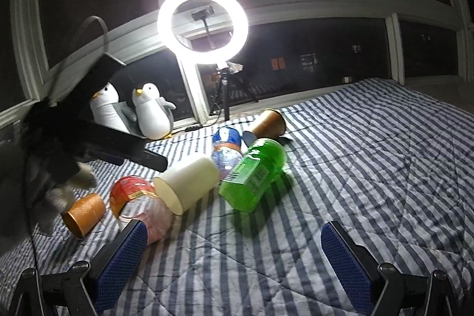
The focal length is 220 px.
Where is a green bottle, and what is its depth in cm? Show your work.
Pixel: (254, 173)
Opposite edges: (238, 163), (269, 185)
Apparent span = sqrt((269 - 238)^2 + (185 - 163)^2) = 38 px
Actual span ≈ 5.7 cm
Depth = focal length * actual span / apparent span = 220 * 5.7 / 38 = 33.0 cm
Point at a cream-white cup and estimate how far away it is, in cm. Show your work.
Pixel: (190, 178)
Opposite edges: (174, 164), (200, 197)
Apparent span = sqrt((200 - 174)^2 + (197 - 164)^2) = 42 px
Actual span ≈ 6.9 cm
Depth = focal length * actual span / apparent span = 220 * 6.9 / 42 = 36.1 cm
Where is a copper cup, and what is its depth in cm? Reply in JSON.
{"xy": [85, 213], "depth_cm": 33.1}
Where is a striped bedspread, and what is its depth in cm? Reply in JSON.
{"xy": [237, 290], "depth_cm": 20.4}
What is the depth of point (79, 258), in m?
0.282
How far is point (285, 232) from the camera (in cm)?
26.0
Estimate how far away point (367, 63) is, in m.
0.736
